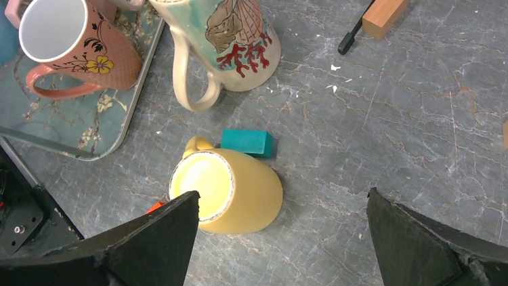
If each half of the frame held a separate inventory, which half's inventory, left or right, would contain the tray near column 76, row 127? Left
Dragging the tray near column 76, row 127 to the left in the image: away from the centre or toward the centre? Away from the centre
